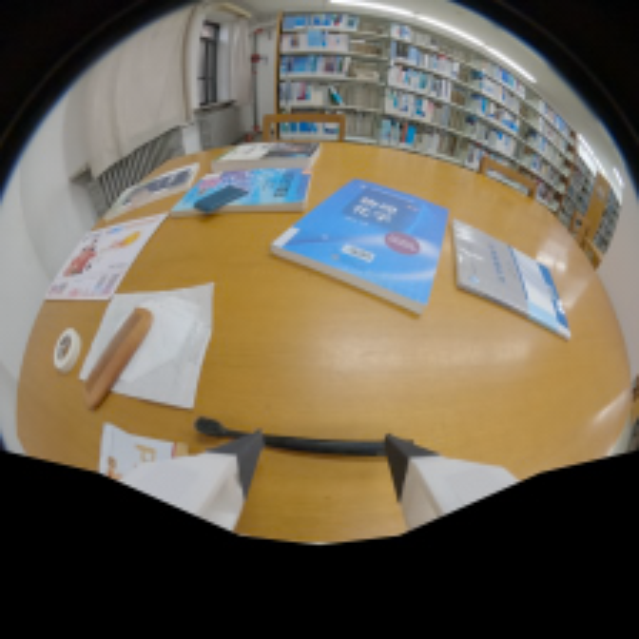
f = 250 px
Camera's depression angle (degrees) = 54 deg
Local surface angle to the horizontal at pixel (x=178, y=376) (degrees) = 1 deg
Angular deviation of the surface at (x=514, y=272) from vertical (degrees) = 90 deg
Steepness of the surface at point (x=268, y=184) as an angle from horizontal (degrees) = 1 deg
